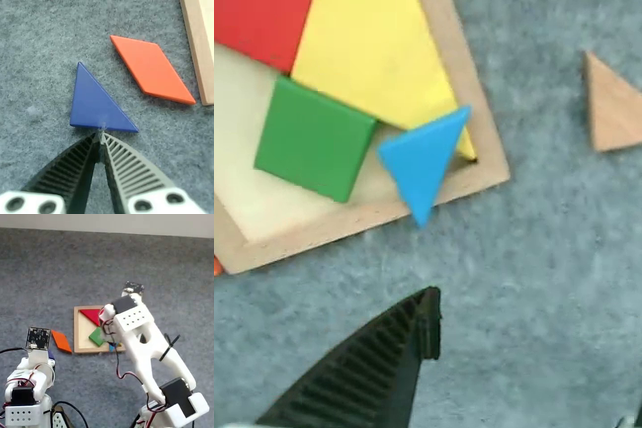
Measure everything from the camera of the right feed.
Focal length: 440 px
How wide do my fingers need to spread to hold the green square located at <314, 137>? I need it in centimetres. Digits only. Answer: 3.5
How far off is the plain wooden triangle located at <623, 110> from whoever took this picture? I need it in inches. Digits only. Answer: 6.0
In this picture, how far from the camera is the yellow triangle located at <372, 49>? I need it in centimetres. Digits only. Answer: 14.4
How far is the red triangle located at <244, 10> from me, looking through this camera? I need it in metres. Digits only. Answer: 0.139
